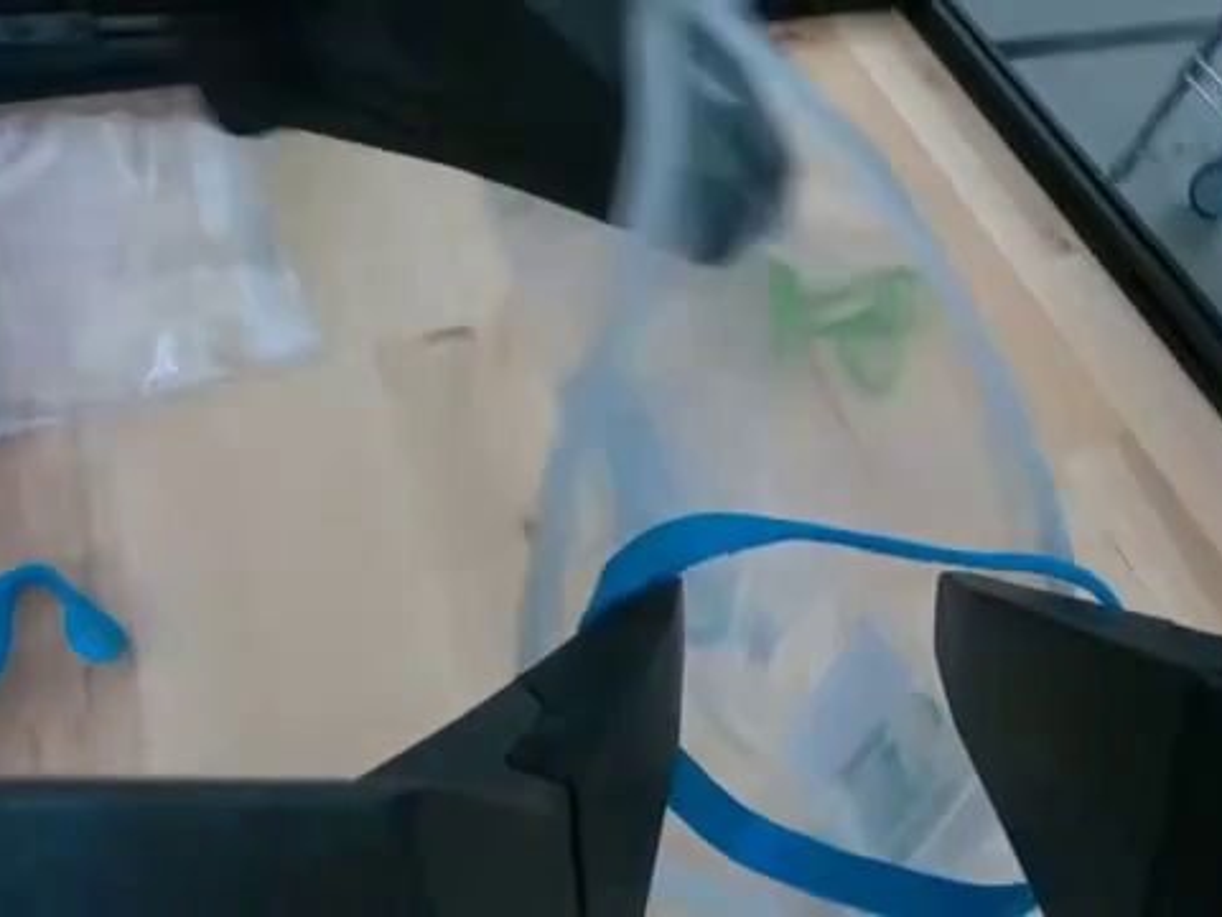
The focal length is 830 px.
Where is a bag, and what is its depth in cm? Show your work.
Pixel: (787, 390)
Endpoints: (558, 437), (1055, 504)
Size in pixels = √((1055 − 558)² + (504 − 437)²) = 501 px
Actual size ≈ 20.9 cm
Distance = focal length × actual size ÷ size in pixels = 830 × 20.9 ÷ 501 = 34.6 cm
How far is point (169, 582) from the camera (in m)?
0.270
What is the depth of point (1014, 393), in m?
0.378
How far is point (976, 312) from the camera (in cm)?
39.9
